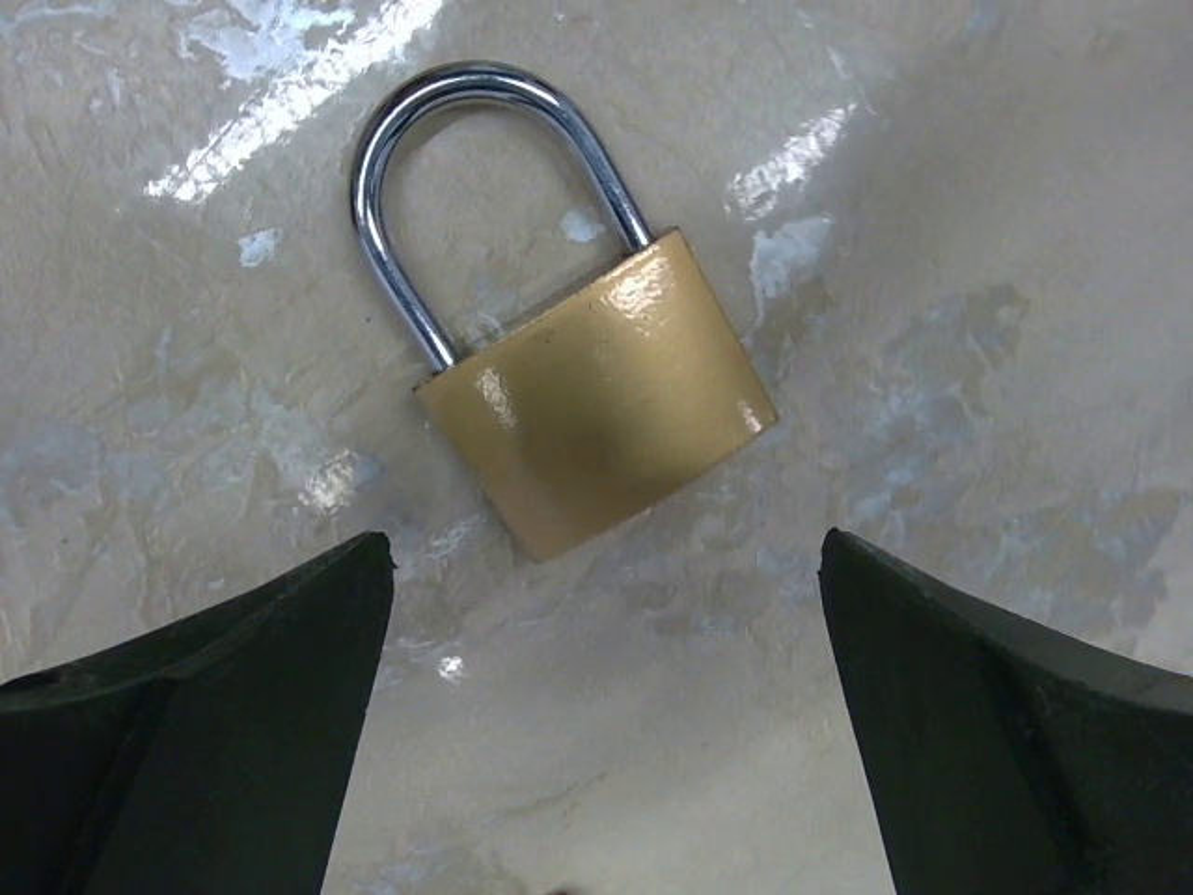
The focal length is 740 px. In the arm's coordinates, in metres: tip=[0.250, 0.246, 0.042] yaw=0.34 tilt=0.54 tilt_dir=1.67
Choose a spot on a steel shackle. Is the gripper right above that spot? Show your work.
Steel shackle: at (461, 82)
Going straight down, the gripper lands at: (594, 512)
Gap right in the picture ≈ -0.025 m
Gap up in the picture ≈ 0.088 m
Picture right, in the arm's axes = (cos(yaw), sin(yaw)) = (cos(0.34), sin(0.34)) = (0.943, 0.333)
Picture up, in the arm's axes = (-sin(yaw), cos(yaw)) = (-0.333, 0.943)
Move = gap right × picture right + gap up × picture up = -0.025 × (0.943, 0.333) + 0.088 × (-0.333, 0.943) = (-0.053, 0.075) m
New position = tip + move = (0.250, 0.246) + (-0.053, 0.075) = (0.197, 0.321) m
Length of the move = √((-0.053)² + 0.075²) = 0.092 m
Lined up (within 0.02 m)? 0.092 ≥ 0.02, so no
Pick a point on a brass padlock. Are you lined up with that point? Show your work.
Brass padlock: at (627, 390)
Going straight down, the gripper lands at: (594, 512)
Gap right in the picture ≈ 0.007 m
Gap up in the picture ≈ 0.028 m
Picture right, in the arm's axes = (cos(yaw), sin(yaw)) = (cos(0.34), sin(0.34)) = (0.943, 0.333)
Picture up, in the arm's axes = (-sin(yaw), cos(yaw)) = (-0.333, 0.943)
Move = gap right × picture right + gap up × picture up = 0.007 × (0.943, 0.333) + 0.028 × (-0.333, 0.943) = (-0.003, 0.029) m
New position = tip + move = (0.250, 0.246) + (-0.003, 0.029) = (0.247, 0.275) m
Length of the move = √((-0.003)² + 0.029²) = 0.029 m
Lined up (within 0.02 m)? 0.029 ≥ 0.02, so no
